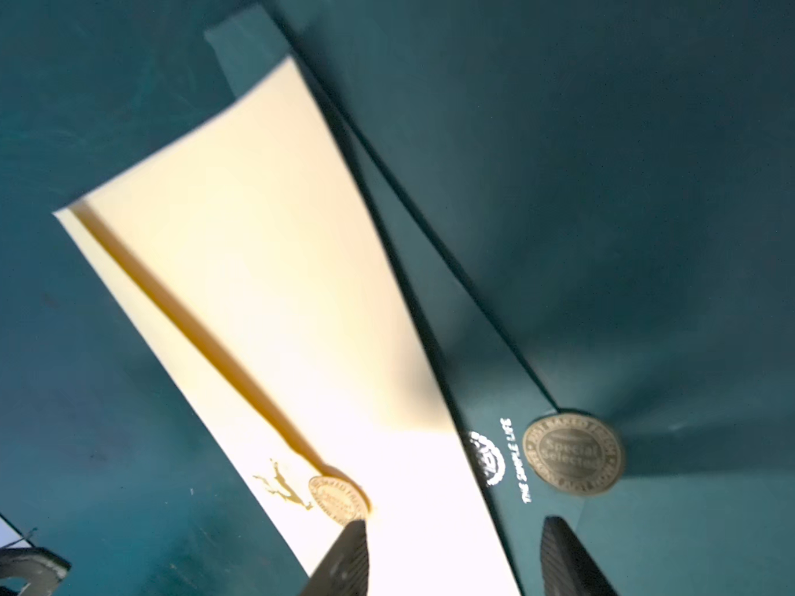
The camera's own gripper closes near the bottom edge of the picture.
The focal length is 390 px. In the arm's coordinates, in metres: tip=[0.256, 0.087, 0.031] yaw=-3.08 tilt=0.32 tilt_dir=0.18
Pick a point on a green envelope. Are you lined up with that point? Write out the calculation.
Green envelope: pixel (704, 571)
Spot straight below the gripper: (474, 474)
Offset right in the picture ≈ 0.063 m
Offset up in the picture ≈ -0.014 m
Picture right, in the arm's axes = (cos(yaw), sin(yaw)) = (cos(-3.08), sin(-3.08)) = (-0.998, -0.062)
Picture up, in the arm's axes = (-sin(yaw), cos(yaw)) = (0.062, -0.998)
Move = offset right × picture right + offset up × picture up = 0.063 × (-0.998, -0.062) + (-0.014) × (0.062, -0.998) = (-0.064, 0.010) m
New position = tip + move = (0.256, 0.087) + (-0.064, 0.010) = (0.192, 0.097) m
Length of the move = √((-0.064)² + 0.010²) = 0.065 m
Lined up (within 0.02 m)? 0.065 ≥ 0.02, so no
